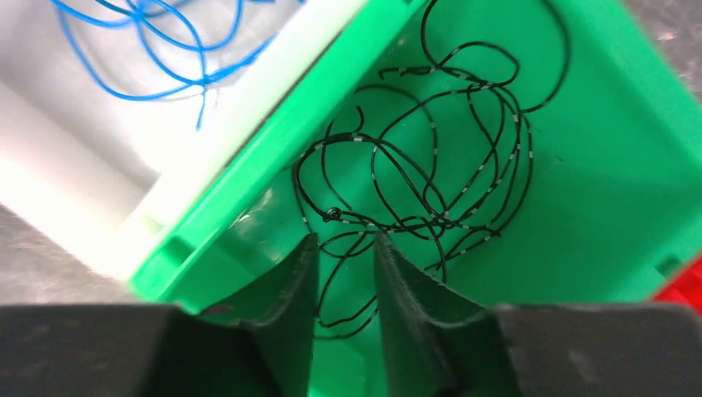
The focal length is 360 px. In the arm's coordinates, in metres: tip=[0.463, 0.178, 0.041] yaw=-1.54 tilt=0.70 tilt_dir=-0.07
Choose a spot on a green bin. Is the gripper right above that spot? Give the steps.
Green bin: at (596, 190)
Where the gripper would land: (341, 224)
Gap right in the picture ~ 0.096 m
Gap up in the picture ~ 0.022 m
Picture right, in the arm's axes = (cos(yaw), sin(yaw)) = (cos(-1.54), sin(-1.54)) = (0.031, -1.000)
Picture up, in the arm's axes = (-sin(yaw), cos(yaw)) = (1.000, 0.031)
Move = gap right * picture right + gap up * picture up = 0.096 * (0.031, -1.000) + 0.022 * (1.000, 0.031) = (0.025, -0.095) m
Goal = tip + move = (0.463, 0.178) + (0.025, -0.095) = (0.488, 0.083) m
Distance to move = sqrt(0.025**2 + (-0.095)**2) = 0.098 m
Lined up (within 0.02 m)? 0.098 >= 0.02, so no
